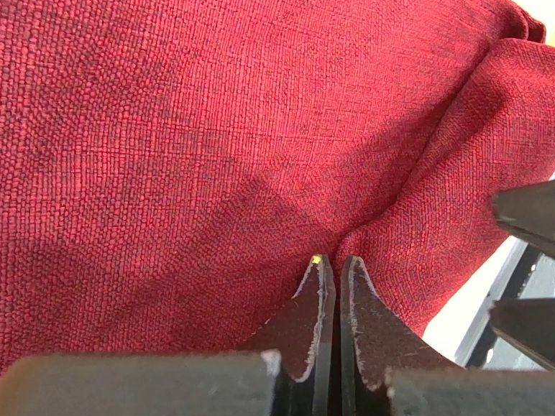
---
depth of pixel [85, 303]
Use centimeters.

11.3

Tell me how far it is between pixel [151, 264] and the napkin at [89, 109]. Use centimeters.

3.9

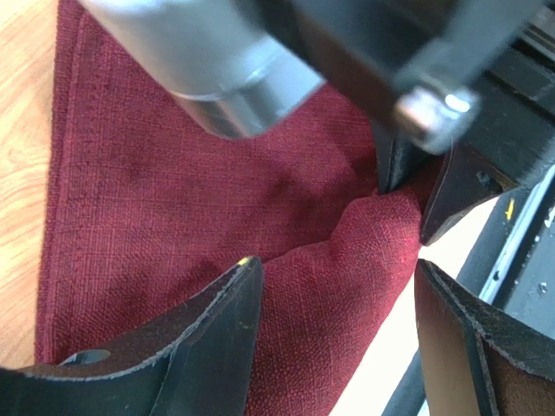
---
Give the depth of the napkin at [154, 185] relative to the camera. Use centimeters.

16.5

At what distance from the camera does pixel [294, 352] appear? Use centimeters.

14.4

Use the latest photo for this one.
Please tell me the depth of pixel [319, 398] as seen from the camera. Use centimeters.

14.6

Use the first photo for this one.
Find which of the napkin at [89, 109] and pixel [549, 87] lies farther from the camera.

pixel [549, 87]

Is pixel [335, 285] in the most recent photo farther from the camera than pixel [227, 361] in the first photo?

Yes

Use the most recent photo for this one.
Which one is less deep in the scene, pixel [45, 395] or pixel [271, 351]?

pixel [45, 395]

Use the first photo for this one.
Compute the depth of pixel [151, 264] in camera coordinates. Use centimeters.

11.9

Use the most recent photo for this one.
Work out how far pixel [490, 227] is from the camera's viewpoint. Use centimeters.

25.4

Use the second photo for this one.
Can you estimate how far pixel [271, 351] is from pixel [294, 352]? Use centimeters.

0.7

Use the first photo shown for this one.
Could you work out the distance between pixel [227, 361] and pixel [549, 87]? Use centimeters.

16.0

